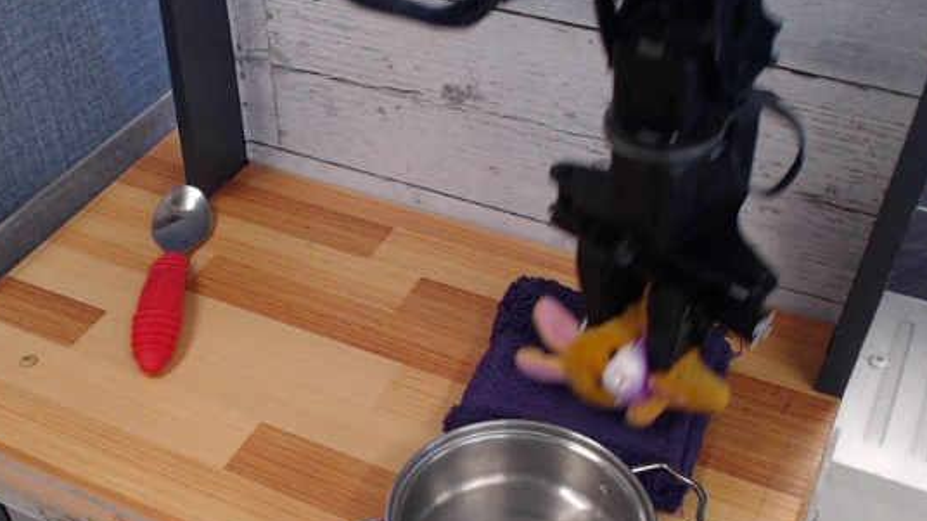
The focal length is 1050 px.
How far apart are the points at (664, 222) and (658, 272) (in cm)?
3.4
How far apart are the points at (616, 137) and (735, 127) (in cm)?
4.4
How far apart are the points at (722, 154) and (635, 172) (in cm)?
3.1
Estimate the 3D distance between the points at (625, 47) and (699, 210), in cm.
7.3
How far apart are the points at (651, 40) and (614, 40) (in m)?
0.020
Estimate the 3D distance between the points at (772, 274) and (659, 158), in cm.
6.0
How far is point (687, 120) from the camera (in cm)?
33.8
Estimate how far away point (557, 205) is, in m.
0.430
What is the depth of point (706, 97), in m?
0.340
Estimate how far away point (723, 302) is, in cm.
38.4
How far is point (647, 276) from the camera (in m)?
0.406
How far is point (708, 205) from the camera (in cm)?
38.0
